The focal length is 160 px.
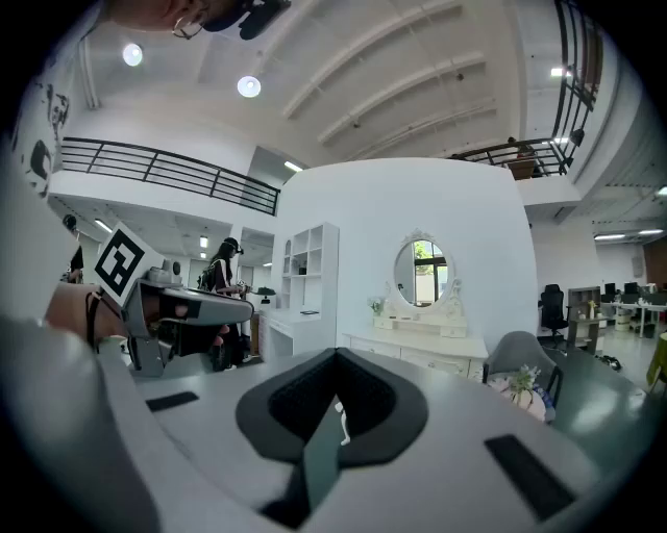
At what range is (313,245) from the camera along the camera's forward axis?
6.572ft

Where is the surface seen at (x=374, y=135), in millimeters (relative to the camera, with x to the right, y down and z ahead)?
(1181, -3929, 3799)

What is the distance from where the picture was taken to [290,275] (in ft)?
7.398

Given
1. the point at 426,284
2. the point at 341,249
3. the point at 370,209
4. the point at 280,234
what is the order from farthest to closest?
the point at 280,234
the point at 341,249
the point at 370,209
the point at 426,284

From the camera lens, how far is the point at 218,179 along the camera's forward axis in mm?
2828

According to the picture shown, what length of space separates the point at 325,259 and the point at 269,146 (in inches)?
161.88

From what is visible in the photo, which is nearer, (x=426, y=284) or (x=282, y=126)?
(x=426, y=284)

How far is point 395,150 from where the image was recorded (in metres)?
4.085

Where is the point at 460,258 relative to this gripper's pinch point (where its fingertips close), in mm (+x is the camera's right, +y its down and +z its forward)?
(941, -121, 888)

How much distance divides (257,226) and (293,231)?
114.2 cm

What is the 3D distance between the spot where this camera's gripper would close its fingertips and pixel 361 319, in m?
1.568

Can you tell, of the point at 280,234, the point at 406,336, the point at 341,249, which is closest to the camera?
the point at 406,336

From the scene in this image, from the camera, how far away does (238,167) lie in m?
3.184

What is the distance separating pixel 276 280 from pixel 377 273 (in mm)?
2122

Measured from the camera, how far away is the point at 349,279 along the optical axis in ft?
5.772

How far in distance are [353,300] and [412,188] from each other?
1.281 meters

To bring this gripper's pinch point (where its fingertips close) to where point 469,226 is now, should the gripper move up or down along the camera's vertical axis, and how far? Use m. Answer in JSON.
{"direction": "up", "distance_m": 0.367}

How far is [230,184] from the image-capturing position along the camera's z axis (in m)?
3.029

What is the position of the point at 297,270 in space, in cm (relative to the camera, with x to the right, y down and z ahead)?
(-54.2, 3.5, 224.6)

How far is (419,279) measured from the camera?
122.3 centimetres

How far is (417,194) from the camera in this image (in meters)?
1.282

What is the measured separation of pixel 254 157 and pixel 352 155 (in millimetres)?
3028

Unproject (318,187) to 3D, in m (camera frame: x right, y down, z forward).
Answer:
(-0.279, -1.351, 2.482)

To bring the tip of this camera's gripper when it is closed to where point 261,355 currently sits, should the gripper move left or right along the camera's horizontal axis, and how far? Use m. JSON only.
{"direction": "left", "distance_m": 1.147}

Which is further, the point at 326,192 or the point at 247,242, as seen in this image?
the point at 247,242

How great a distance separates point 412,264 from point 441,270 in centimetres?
25.1

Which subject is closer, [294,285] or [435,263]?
[435,263]
